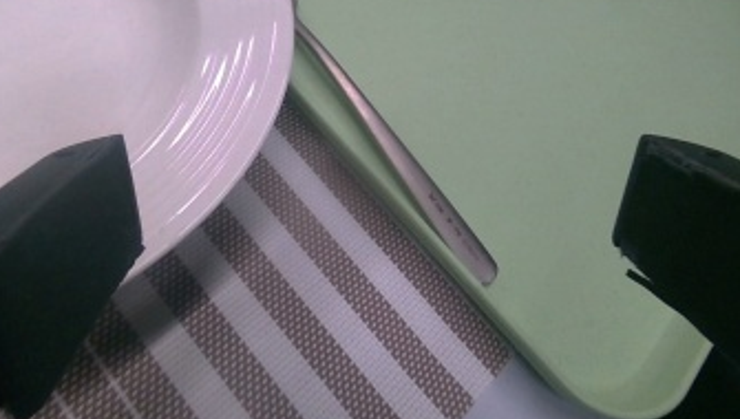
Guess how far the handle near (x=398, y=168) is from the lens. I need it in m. Somewhere near 0.186 m.
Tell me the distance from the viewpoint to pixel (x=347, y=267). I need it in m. 0.168 m or so.
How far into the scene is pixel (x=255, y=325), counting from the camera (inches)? Roughly 6.0 in.
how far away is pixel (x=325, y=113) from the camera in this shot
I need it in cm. It's roughly 18.9 cm from the lens.
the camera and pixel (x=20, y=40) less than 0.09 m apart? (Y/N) N.
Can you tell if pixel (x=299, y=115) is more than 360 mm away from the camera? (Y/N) N.
